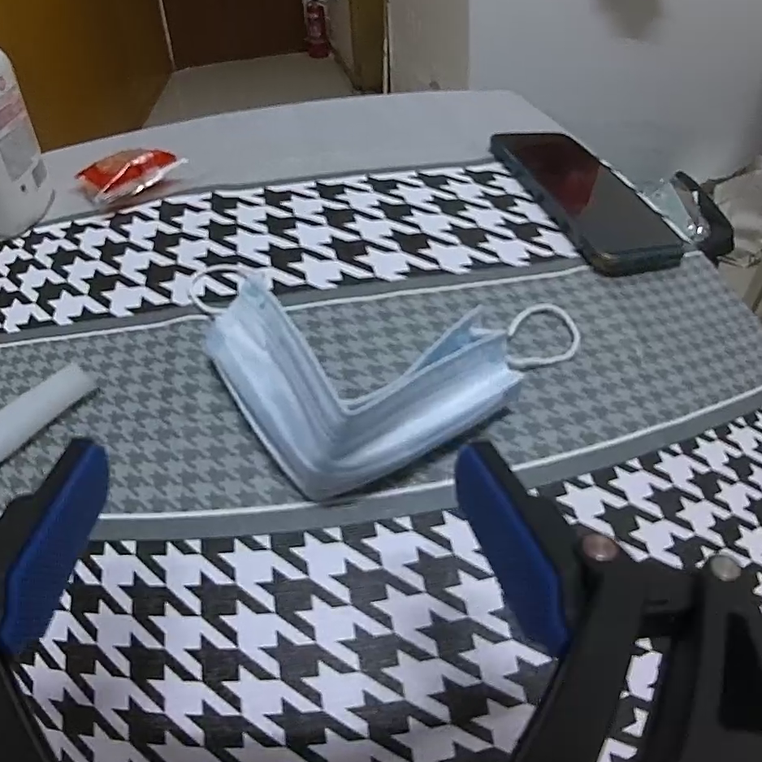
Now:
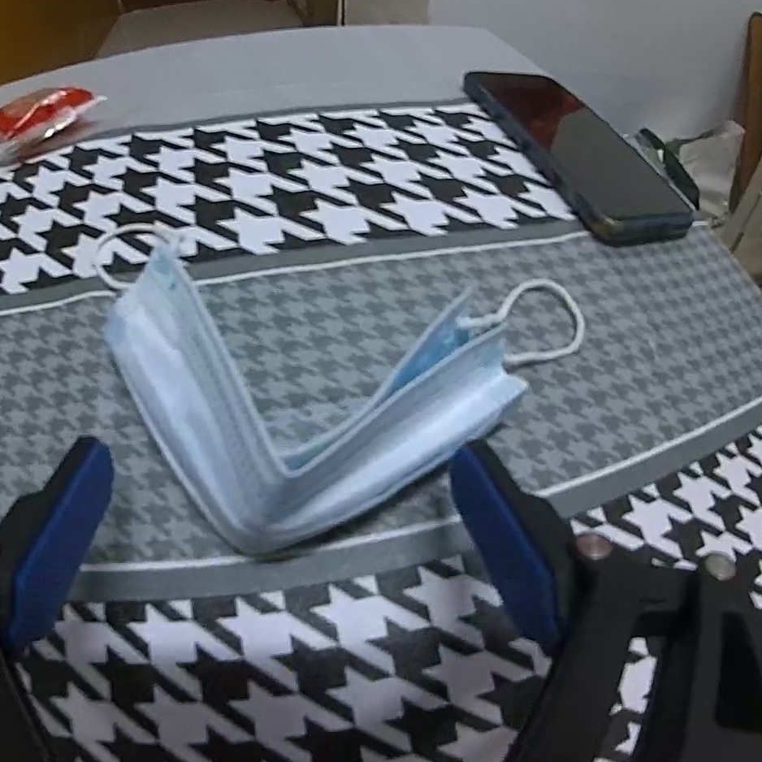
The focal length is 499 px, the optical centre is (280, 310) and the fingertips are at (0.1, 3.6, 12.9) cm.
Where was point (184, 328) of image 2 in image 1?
[272, 335]
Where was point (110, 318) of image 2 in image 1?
[209, 334]
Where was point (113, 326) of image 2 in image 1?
[212, 338]
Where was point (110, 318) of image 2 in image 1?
[208, 334]
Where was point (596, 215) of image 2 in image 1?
[595, 252]
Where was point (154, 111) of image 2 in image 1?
[229, 173]
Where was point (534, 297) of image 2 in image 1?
[540, 318]
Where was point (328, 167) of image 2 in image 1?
[376, 221]
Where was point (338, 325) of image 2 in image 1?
[384, 340]
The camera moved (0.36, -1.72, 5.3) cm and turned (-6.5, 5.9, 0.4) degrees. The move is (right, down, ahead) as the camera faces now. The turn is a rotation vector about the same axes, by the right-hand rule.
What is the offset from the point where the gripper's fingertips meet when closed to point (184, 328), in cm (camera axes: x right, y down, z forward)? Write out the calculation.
In image 1: (272, 335)
Lens distortion: small
Corrected for the turn = (272, 335) rotated by (6.5, -5.9, -0.4) degrees = (220, 278)
Shift in y = 278 - 328 = -50 px
Pixels from centre = 278 - 310 = -32 px
Depth = (focal length * move down - pixels from centre * move ahead) / shift = (499 * (-1.72) - (-32) * 5.3) / (-50) = (-858.28 - (-169.6)) / (-50) = -688.68 / (-50) = 13.8 cm
Right of the camera = (x - centre x) * depth / focal length = (184 - 280) * 13.8 / 499 = -2.7 cm
Down from the camera = (y - centre y) * depth / focal length = (328 - 310) * 13.8 / 499 = 0.5 cm
From the fingertips = (right, down, depth) - fingertips = (-2.7, 0.5, 13.8) - (0.1, 3.6, 12.9) = (-2.8, -3.1, 0.9) cm
If I closed now, would that point be between the fingertips? no
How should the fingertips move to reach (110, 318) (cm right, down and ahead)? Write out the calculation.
In image 1: (209, 334)
Lens distortion: too large to triangulate
Depth ~ 15.7 cm
Right of the camera ~ -5.6 cm
Down from the camera ~ 0.3 cm
From the fingertips = (right, down, depth) - fingertips = (-5.6, 0.3, 15.7) - (0.1, 3.6, 12.9) = (-5.7, -3.3, 2.8) cm
If I closed now, would that point be between the fingertips? no
